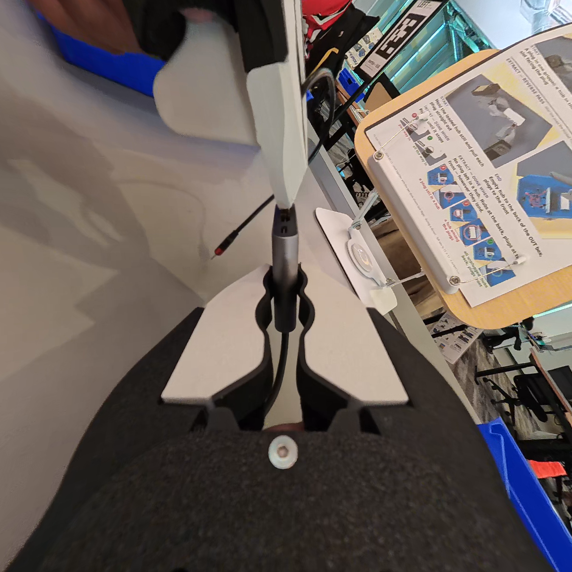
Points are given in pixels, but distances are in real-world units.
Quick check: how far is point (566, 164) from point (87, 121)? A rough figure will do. The distance is about 52 cm.
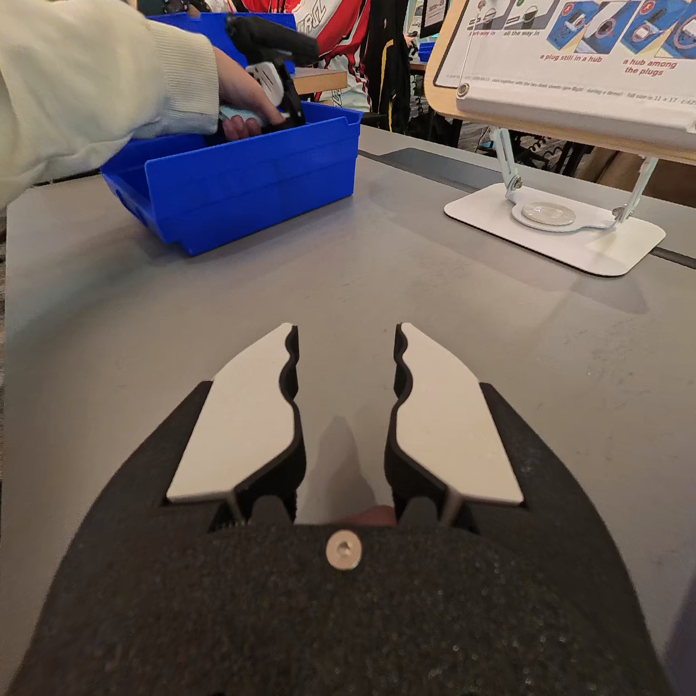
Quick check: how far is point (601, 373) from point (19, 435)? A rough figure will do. The distance is about 41 cm.
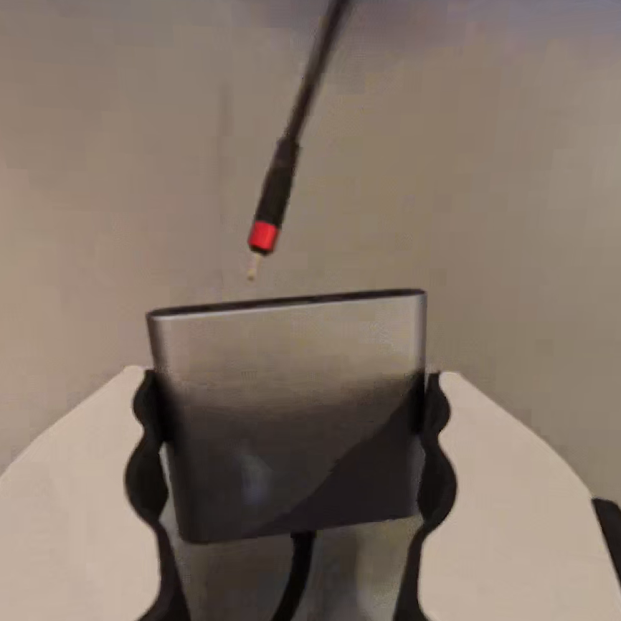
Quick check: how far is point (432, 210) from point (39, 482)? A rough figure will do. The distance is about 19 cm.
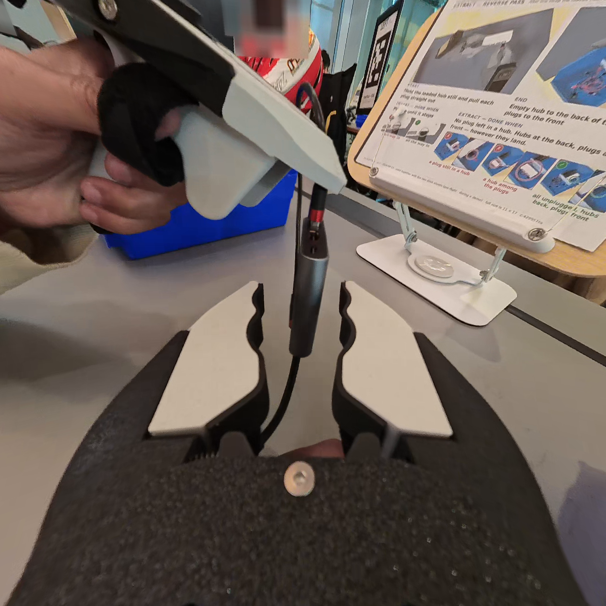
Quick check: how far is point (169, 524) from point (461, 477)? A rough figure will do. The distance is about 6 cm.
